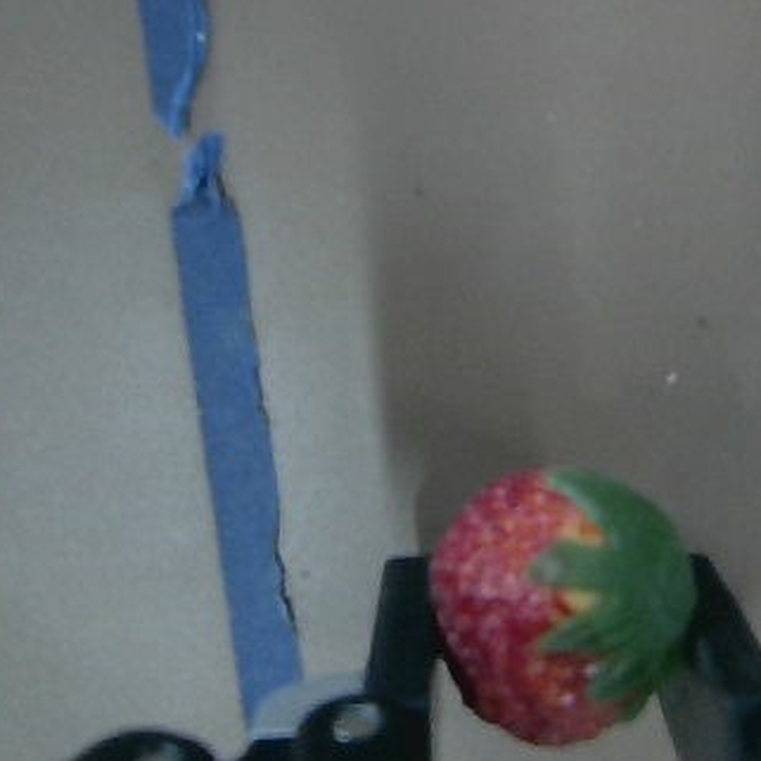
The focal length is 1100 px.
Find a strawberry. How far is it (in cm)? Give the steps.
Position in the image: (560, 570)
Opposite edges: (533, 472), (598, 732)
Size in the image = sqrt((598 - 533)^2 + (732 - 472)^2) = 268 px
Physical size ≈ 3.3 cm
Distance = focal length * physical size / size in the image = 1100 * 3.3 / 268 = 13.5 cm
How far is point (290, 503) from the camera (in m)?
0.157
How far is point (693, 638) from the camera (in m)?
0.138
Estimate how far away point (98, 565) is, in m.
0.160
